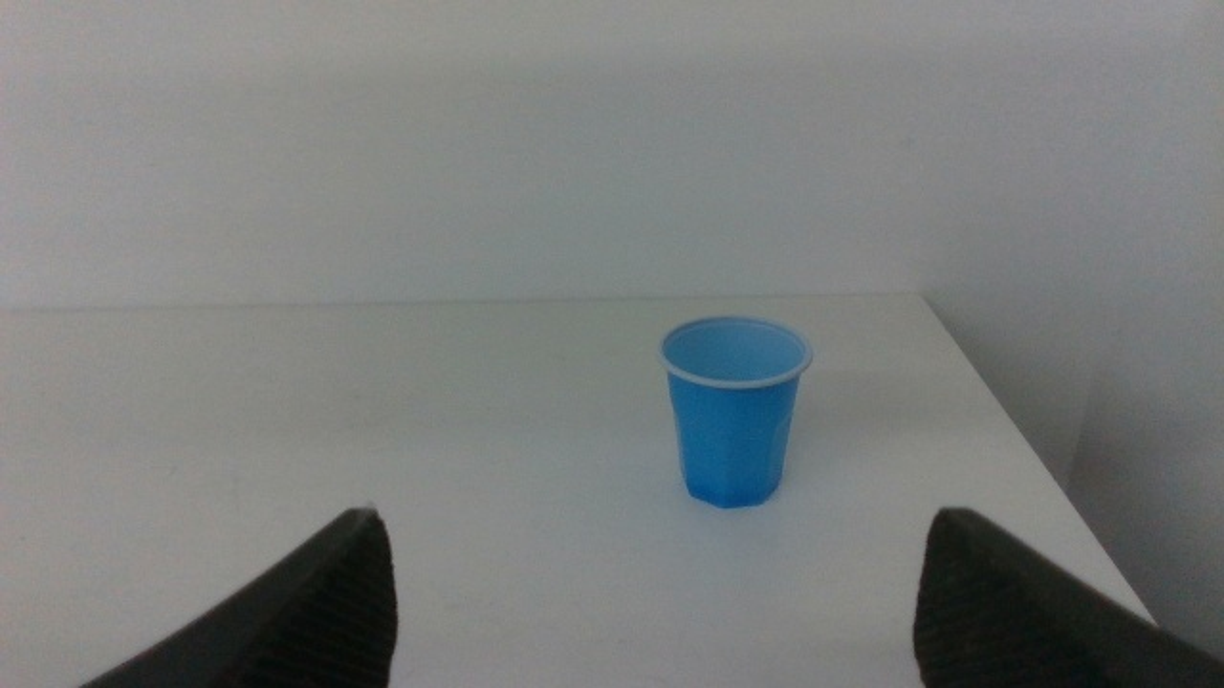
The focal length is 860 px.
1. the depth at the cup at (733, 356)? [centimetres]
43.4 cm
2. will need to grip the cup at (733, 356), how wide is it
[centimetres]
5.4 cm
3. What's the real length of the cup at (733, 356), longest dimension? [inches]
3.6 in
